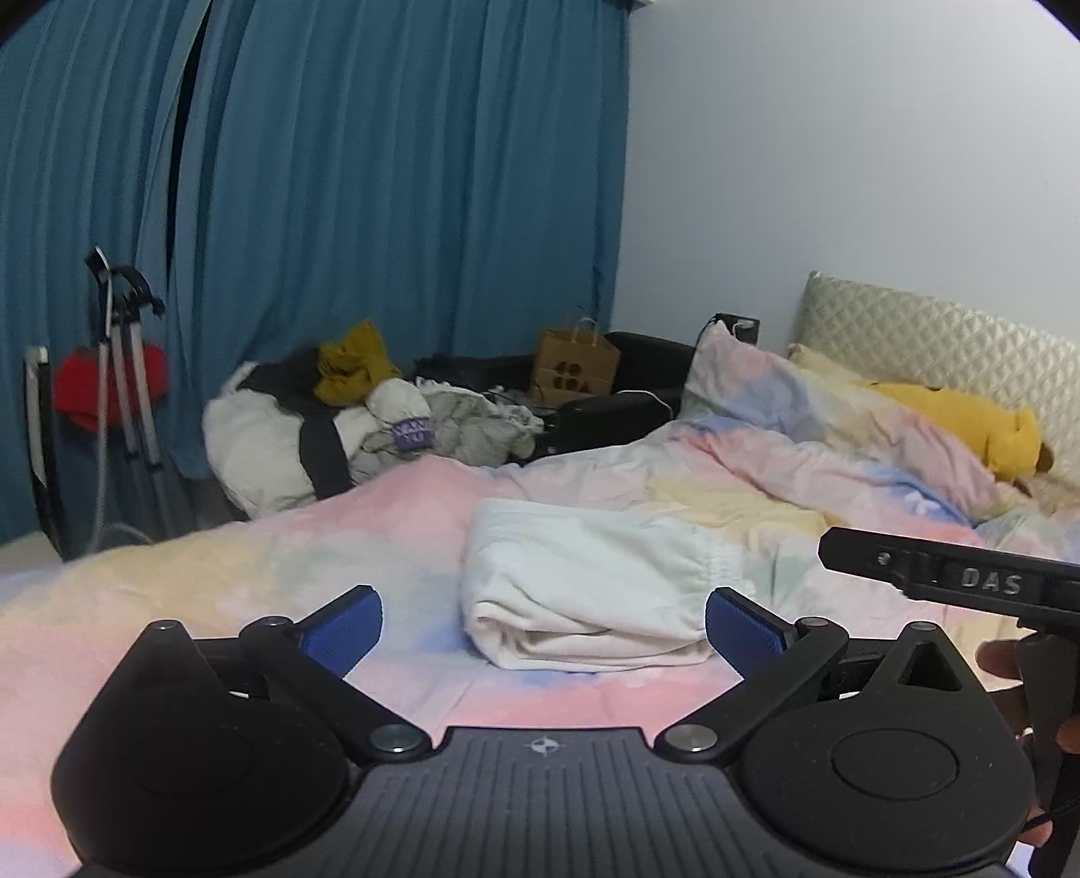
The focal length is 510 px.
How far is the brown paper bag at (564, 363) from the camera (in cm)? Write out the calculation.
True size ~ 33.7 cm
Endpoints: (532, 372), (618, 350)
Size in the image = sqrt((618 - 532)**2 + (372 - 350)**2) = 89 px
Distance from the camera = focal length * true size / size in the image = 510 * 33.7 / 89 = 193.1 cm
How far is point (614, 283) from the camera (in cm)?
225.3
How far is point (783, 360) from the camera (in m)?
1.162
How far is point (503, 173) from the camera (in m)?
1.775
